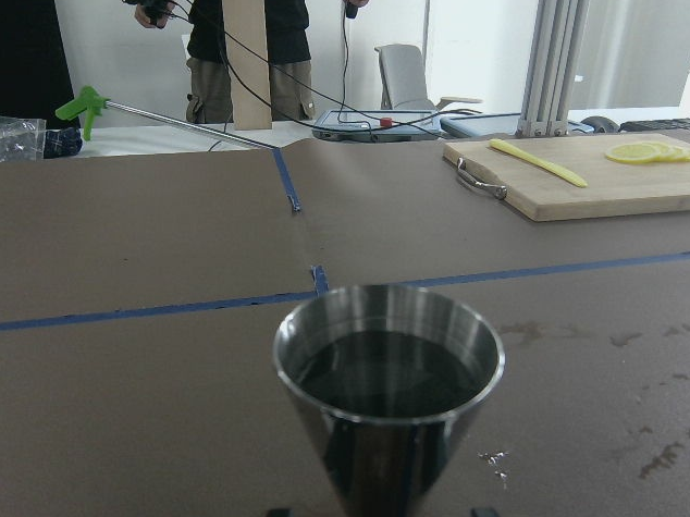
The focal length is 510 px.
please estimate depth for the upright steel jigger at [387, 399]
Around 14 cm.
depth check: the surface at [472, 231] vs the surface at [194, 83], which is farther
Probably the surface at [194, 83].
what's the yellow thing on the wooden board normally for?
It's a knife, normally used for cutting food.
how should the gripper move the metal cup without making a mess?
Keep it level and move slowly
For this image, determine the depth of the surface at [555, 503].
The camera is 21 cm from the surface at [555, 503].
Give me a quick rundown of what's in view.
A shiny metal cup with dark-looking liquid in it stands on a brown-covered table marked with blue tape. Behind it are a wooden board with a yellow knife and lemon slices, and a green-handled grabber stick. A person stands at the back among some cables, near a grey chair.
